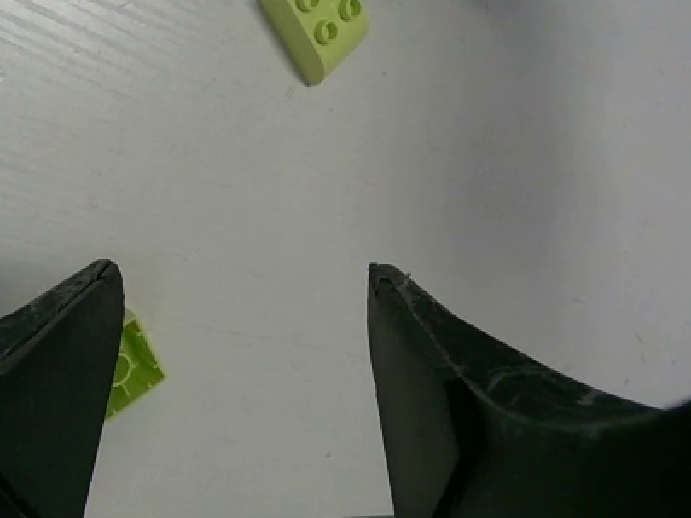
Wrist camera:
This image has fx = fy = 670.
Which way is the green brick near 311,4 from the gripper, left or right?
right
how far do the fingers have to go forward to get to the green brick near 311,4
151 mm
